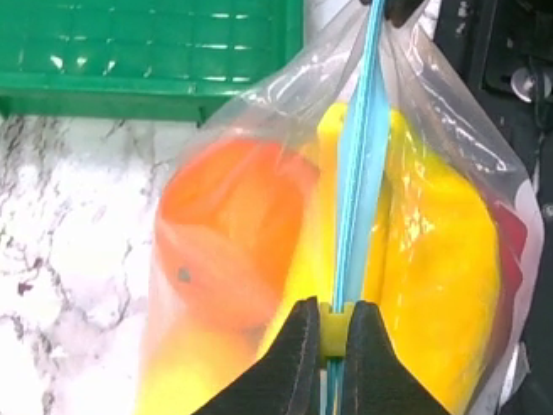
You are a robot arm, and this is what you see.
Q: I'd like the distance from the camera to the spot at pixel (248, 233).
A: 227 millimeters
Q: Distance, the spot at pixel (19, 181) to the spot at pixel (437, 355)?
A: 344 millimeters
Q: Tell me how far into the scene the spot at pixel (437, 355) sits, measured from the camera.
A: 179 millimeters
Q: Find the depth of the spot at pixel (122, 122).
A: 462 millimeters
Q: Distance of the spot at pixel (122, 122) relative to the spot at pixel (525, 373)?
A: 312 millimeters
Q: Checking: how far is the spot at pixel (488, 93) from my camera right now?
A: 469 millimeters
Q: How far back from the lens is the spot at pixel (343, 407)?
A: 87 millimeters
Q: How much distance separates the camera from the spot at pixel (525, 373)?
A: 401 millimeters
